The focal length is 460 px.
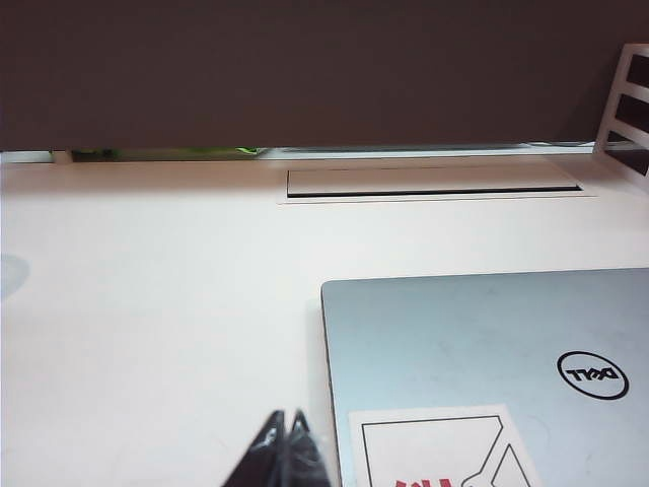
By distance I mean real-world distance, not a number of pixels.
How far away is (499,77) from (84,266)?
1.826 feet

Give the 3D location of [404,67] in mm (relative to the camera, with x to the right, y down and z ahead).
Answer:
(94, -236, 615)

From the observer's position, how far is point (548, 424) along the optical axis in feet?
0.83

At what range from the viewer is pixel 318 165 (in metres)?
0.66

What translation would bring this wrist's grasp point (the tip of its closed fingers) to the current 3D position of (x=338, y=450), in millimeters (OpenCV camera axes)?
(12, 69, 144)

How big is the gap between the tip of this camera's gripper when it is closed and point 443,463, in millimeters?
167

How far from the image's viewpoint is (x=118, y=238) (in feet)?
1.53

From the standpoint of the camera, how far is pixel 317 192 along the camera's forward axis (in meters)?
0.58

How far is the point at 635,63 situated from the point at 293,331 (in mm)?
574

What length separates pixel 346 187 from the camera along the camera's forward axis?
59.0 cm

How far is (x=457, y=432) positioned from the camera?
0.810 feet

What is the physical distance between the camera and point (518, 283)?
370 millimetres

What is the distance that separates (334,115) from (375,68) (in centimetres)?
8.2

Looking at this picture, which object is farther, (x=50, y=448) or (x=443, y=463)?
(x=50, y=448)

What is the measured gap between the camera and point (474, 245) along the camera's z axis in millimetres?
464

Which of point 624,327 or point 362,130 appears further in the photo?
point 362,130

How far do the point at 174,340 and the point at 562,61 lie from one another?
602 millimetres

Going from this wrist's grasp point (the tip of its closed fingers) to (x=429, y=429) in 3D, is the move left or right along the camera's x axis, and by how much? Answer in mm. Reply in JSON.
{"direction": "right", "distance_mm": 61}

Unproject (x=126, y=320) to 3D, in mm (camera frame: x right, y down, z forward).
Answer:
(-159, 58, 357)

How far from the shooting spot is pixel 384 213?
1.724 ft

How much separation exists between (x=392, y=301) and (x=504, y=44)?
0.44 metres

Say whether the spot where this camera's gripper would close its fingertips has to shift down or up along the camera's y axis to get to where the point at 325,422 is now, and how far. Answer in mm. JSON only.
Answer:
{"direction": "down", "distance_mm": 69}

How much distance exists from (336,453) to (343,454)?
0.053 feet

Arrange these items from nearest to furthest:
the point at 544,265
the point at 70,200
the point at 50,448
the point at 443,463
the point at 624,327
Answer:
the point at 443,463 → the point at 50,448 → the point at 624,327 → the point at 544,265 → the point at 70,200

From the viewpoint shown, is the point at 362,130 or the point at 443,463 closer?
the point at 443,463

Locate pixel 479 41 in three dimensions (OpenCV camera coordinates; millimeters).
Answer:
(190, -265, 603)

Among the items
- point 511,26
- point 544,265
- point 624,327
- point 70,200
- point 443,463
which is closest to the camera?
point 443,463
